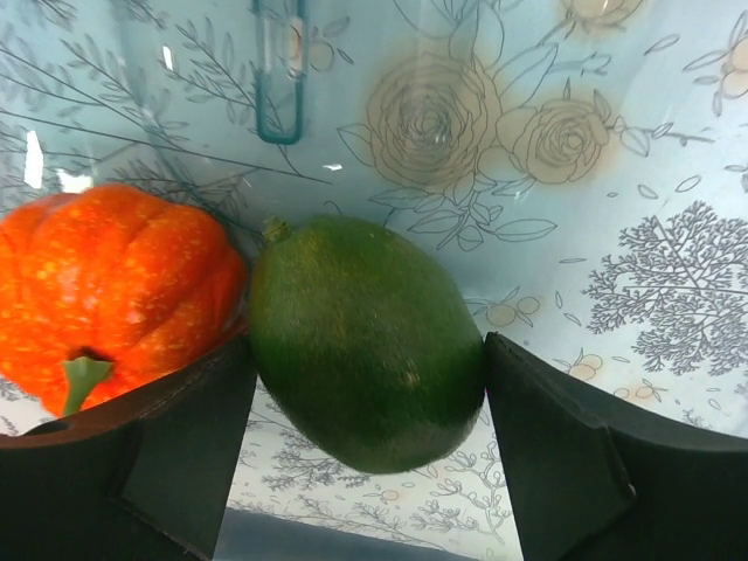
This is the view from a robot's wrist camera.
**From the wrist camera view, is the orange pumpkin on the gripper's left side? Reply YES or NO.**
YES

